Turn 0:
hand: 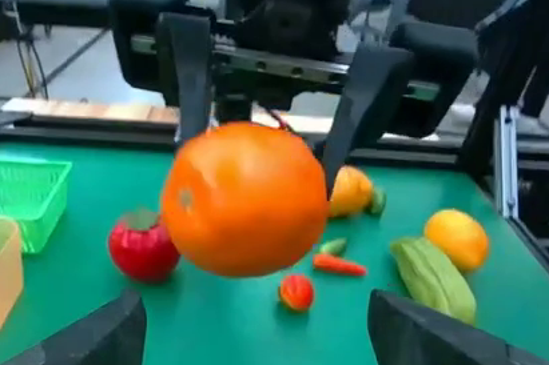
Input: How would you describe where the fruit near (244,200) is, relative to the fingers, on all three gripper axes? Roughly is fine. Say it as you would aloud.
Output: Left zero centimetres / up one centimetre / forward six centimetres.
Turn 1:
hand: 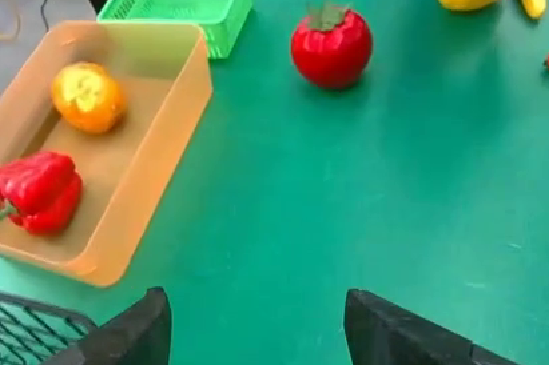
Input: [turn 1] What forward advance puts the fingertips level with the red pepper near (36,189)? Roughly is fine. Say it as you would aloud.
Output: Twenty-six centimetres.
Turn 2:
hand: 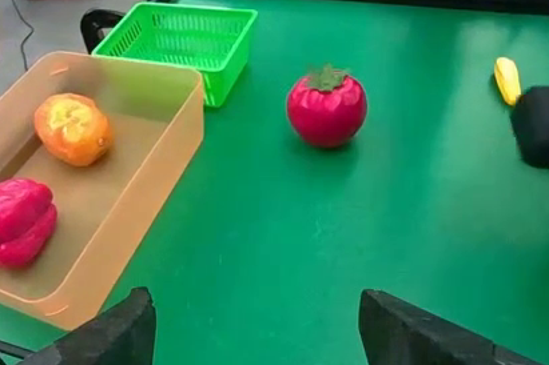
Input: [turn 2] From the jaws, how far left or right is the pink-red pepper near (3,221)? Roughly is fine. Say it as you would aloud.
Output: Left eighteen centimetres.
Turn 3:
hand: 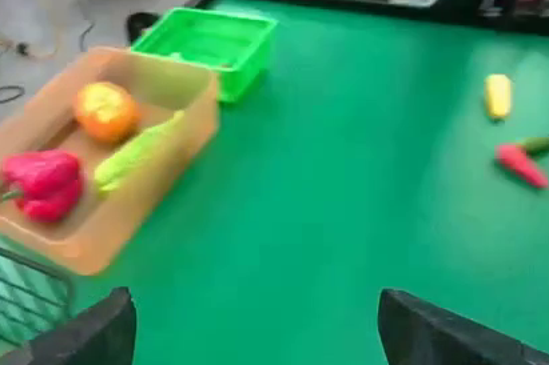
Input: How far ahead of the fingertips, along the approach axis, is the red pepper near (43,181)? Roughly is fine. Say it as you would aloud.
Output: Thirty centimetres.
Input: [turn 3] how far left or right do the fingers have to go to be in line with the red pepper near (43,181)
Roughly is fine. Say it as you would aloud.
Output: Left eighteen centimetres.
